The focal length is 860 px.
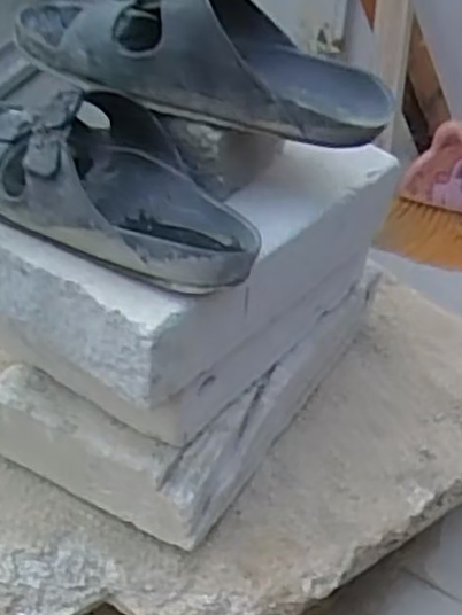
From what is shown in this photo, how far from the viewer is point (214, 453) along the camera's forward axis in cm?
65.0

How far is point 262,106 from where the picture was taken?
570 mm

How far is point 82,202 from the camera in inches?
21.23

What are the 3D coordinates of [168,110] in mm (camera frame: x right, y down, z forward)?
(-42, -130, 589)

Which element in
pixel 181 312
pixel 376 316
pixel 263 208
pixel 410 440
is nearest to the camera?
pixel 181 312

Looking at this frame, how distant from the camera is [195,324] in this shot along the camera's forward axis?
557 mm

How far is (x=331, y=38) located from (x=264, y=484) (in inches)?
37.89

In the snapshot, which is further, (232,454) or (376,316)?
(376,316)

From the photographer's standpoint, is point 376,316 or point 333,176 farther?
point 376,316

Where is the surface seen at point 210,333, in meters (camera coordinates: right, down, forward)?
(-0.014, 0.018, 0.582)

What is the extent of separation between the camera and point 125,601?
66.1 centimetres

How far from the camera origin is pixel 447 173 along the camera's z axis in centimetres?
121.5

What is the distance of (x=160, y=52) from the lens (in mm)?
565

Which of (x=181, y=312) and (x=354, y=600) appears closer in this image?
(x=181, y=312)

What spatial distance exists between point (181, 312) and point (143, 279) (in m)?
0.032

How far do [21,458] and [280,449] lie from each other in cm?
22.5

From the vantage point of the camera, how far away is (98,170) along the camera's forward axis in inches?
24.59

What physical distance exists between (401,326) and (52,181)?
0.482m

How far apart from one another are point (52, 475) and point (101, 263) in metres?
0.217

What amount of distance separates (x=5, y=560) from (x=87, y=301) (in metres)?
0.243

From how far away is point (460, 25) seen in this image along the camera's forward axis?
1486 millimetres

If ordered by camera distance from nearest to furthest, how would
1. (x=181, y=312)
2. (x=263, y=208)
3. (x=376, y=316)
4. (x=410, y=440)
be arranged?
1. (x=181, y=312)
2. (x=263, y=208)
3. (x=410, y=440)
4. (x=376, y=316)

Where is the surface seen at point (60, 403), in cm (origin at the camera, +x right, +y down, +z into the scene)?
(-13.3, 7.5, 66.4)
